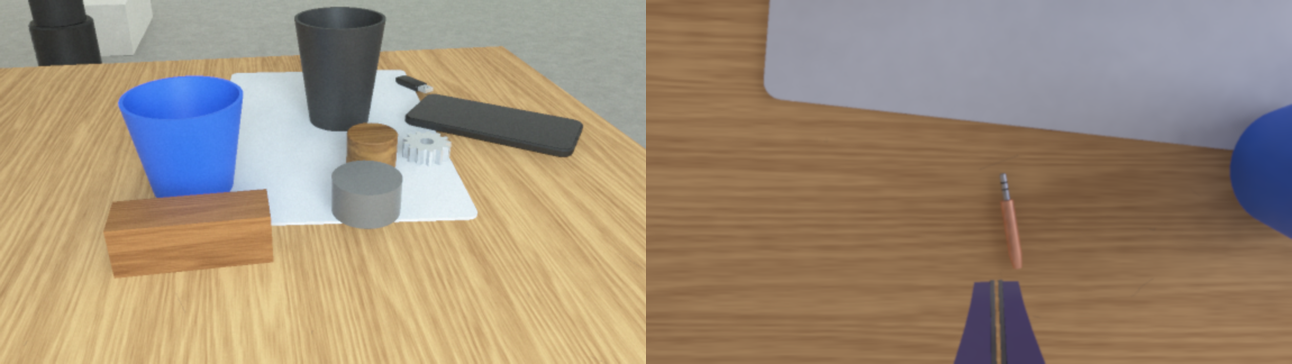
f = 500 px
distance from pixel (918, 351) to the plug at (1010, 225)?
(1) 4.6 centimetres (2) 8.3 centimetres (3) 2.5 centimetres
2
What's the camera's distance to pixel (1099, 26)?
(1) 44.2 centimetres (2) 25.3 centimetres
2
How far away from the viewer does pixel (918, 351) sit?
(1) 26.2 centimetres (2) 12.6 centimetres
1
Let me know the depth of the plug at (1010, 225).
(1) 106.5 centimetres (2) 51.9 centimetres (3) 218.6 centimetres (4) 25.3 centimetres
4
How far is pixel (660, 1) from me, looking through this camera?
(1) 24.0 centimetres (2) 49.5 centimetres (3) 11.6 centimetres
1
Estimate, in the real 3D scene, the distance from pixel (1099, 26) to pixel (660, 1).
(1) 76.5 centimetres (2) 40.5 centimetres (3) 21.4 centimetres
3
